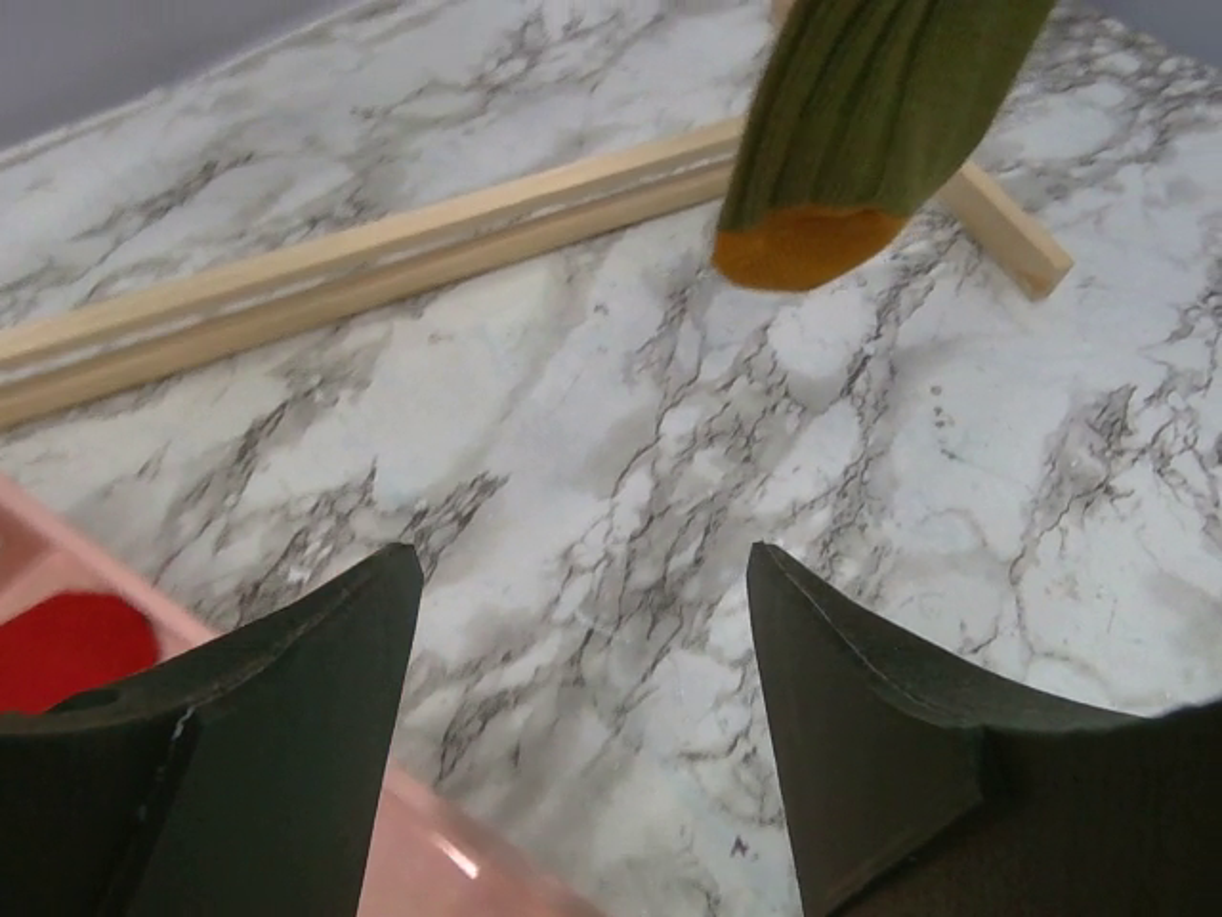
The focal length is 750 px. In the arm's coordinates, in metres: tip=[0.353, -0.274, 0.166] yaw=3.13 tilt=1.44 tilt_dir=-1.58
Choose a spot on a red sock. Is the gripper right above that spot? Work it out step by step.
Red sock: pixel (79, 640)
Where the gripper would land: (581, 735)
Offset right in the image ≈ -0.178 m
Offset up in the image ≈ 0.024 m
Image right, in the arm's axes = (cos(yaw), sin(yaw)) = (cos(3.13), sin(3.13)) = (-1.000, 0.012)
Image up, in the arm's axes = (-sin(yaw), cos(yaw)) = (-0.012, -1.000)
Move = offset right × image right + offset up × image up = -0.178 × (-1.000, 0.012) + 0.024 × (-0.012, -1.000) = (0.178, -0.026) m
Target = tip + move = (0.353, -0.274) + (0.178, -0.026) = (0.531, -0.300) m
Distance to move = √(0.178² + (-0.026)²) = 0.180 m
Lined up (within 0.02 m)? 0.180 ≥ 0.02, so no
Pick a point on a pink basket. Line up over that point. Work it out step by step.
Pink basket: pixel (440, 864)
Where the gripper would land: (581, 735)
Offset right in the image ≈ -0.046 m
Offset up in the image ≈ -0.044 m
Image right, in the arm's axes = (cos(yaw), sin(yaw)) = (cos(3.13), sin(3.13)) = (-1.000, 0.012)
Image up, in the arm's axes = (-sin(yaw), cos(yaw)) = (-0.012, -1.000)
Move = offset right × image right + offset up × image up = -0.046 × (-1.000, 0.012) + (-0.044) × (-0.012, -1.000) = (0.047, 0.043) m
Target = tip + move = (0.353, -0.274) + (0.047, 0.043) = (0.400, -0.231) m
Distance to move = √(0.047² + 0.043²) = 0.064 m
Lined up before the move (within 0.02 m)? 0.064 ≥ 0.02, so no
